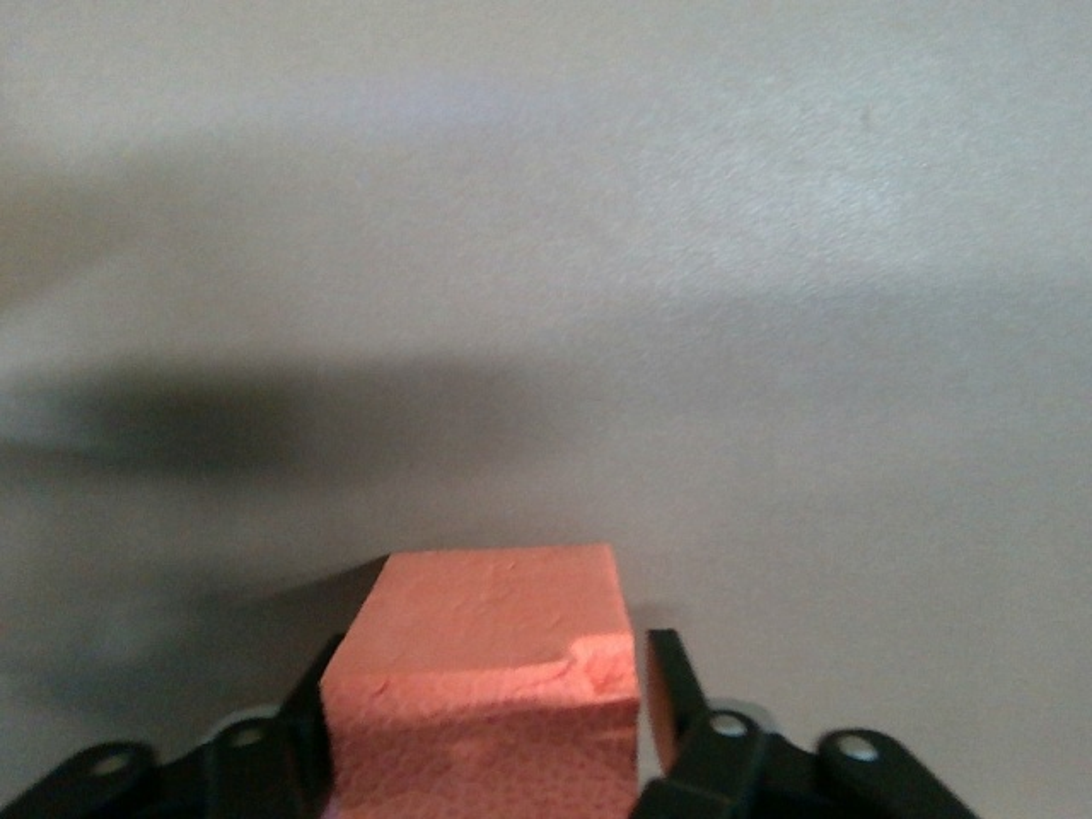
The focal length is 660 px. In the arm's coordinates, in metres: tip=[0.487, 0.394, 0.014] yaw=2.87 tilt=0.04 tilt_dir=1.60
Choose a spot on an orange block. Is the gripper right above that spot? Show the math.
Orange block: pixel (487, 683)
Where the gripper would land: (506, 652)
Error right in the image ≈ -0.001 m
Error up in the image ≈ 0.019 m (measured in the arm's xy plane; from this camera angle, the point appears below the landing spot)
Image right, in the arm's axes = (cos(yaw), sin(yaw)) = (cos(2.87), sin(2.87)) = (-0.963, 0.268)
Image up, in the arm's axes = (-sin(yaw), cos(yaw)) = (-0.268, -0.963)
Move = error right × image right + error up × image up = -0.001 × (-0.963, 0.268) + 0.019 × (-0.268, -0.963) = (-0.004, -0.019) m
Target = tip + move = (0.487, 0.394) + (-0.004, -0.019) = (0.483, 0.375) m
Length of the move = √((-0.004)² + (-0.019)²) = 0.019 m
Lined up (within 0.02 m)? 0.019 < 0.02, so yes
